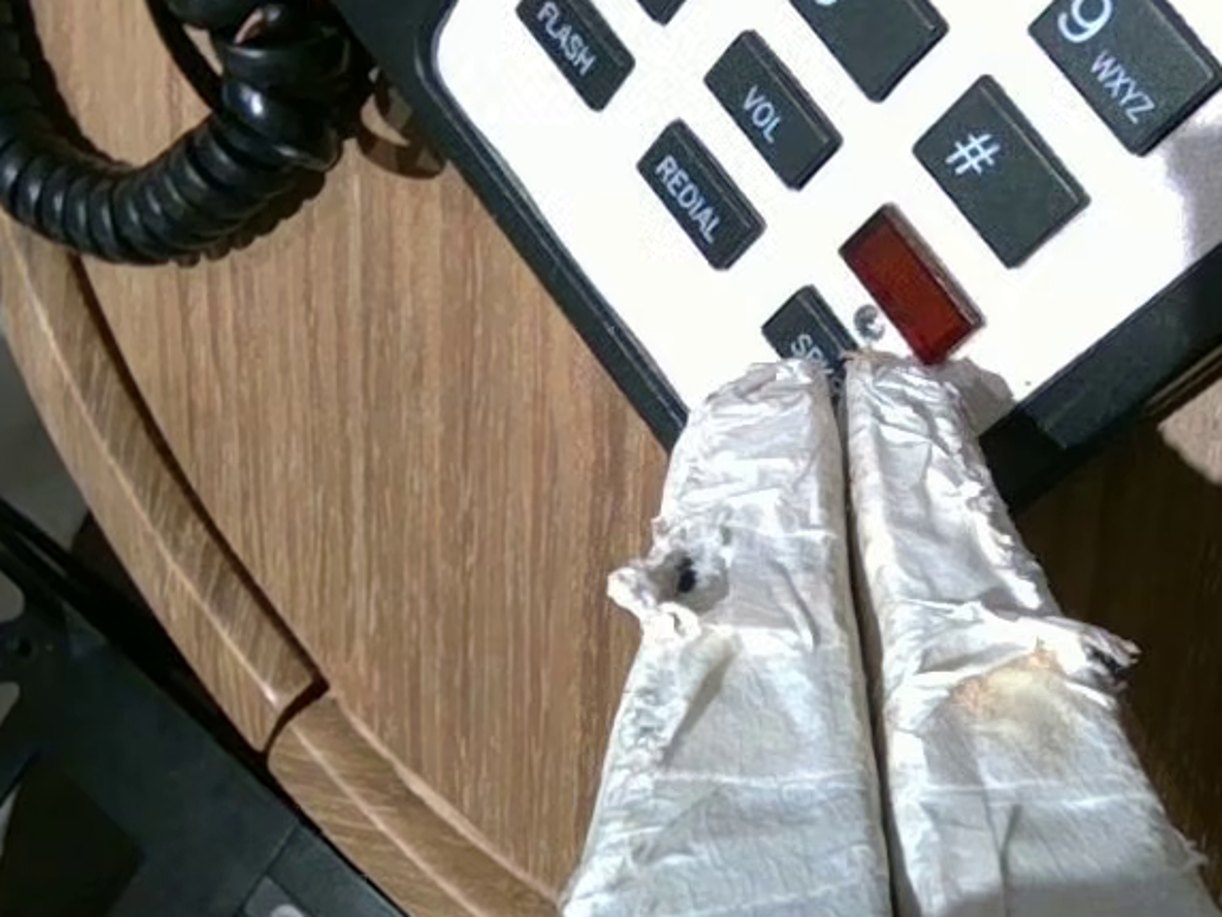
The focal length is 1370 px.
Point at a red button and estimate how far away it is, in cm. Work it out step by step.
Position in the image: (911, 286)
Endpoints: (862, 226), (958, 348)
Span in the image = √((958 − 862)² + (348 − 226)²) = 155 px
Physical span ≈ 1.5 cm
Depth = focal length × physical span / span in the image = 1370 × 1.5 / 155 = 13.3 cm
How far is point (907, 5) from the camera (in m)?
0.124
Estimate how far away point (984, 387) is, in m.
0.131
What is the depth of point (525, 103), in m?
0.153
